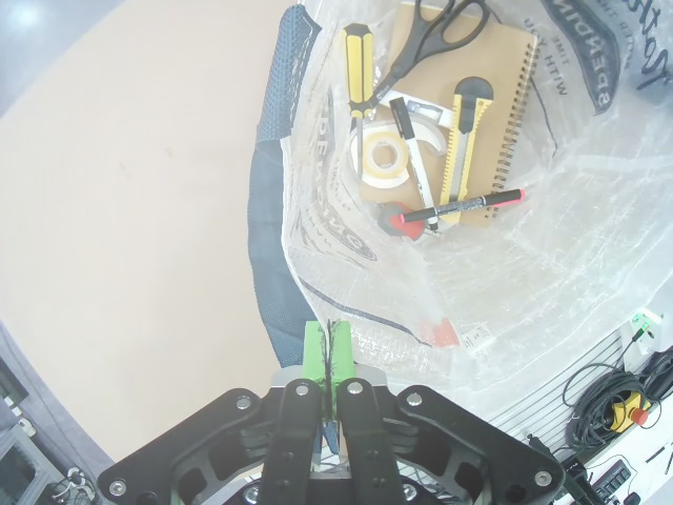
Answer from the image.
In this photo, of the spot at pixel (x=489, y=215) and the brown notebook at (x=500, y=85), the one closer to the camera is the brown notebook at (x=500, y=85).
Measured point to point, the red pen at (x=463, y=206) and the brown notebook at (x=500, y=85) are 13 centimetres apart.
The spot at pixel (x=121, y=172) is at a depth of 37 centimetres.
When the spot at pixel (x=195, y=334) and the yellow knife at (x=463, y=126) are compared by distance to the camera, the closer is the yellow knife at (x=463, y=126).
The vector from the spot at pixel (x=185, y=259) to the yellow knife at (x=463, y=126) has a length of 32 centimetres.
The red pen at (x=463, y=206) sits 36 centimetres from the camera.
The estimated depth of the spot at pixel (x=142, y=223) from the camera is 39 centimetres.
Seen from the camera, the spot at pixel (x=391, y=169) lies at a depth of 37 centimetres.
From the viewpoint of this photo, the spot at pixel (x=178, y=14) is 33 centimetres away.
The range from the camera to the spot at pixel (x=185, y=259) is 40 centimetres.
